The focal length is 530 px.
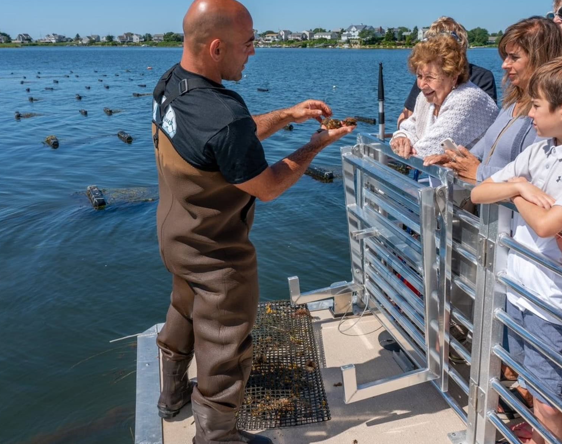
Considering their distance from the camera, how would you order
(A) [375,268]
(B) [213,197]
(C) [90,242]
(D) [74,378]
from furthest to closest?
(C) [90,242], (D) [74,378], (A) [375,268], (B) [213,197]

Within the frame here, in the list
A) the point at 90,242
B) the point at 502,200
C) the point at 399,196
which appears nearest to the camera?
the point at 502,200

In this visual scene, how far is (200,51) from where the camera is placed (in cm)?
284

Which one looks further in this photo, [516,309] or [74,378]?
[74,378]

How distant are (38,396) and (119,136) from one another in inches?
690

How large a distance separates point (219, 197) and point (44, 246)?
871 cm

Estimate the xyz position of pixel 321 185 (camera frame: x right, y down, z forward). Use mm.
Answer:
(1122, -1018, 14894)

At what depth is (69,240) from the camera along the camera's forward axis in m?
10.7

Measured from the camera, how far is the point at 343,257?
9983mm

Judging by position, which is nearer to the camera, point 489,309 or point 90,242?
point 489,309

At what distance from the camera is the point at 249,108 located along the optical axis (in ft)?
103

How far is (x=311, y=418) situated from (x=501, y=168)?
77.0 inches

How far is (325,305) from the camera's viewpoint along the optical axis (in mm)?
4871

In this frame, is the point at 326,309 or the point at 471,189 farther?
the point at 326,309

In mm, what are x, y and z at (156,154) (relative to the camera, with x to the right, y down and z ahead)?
(-736, -399, 3156)

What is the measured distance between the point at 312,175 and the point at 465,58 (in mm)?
11934

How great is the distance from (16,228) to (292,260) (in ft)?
19.7

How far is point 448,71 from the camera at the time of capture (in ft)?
12.3

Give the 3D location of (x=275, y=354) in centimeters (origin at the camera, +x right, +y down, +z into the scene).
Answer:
(-5, 105, 428)

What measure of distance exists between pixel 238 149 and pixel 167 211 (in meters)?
0.66

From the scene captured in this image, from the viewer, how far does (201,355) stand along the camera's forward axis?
3.09m

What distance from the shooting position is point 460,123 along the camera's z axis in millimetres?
3686

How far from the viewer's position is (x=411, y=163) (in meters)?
3.43
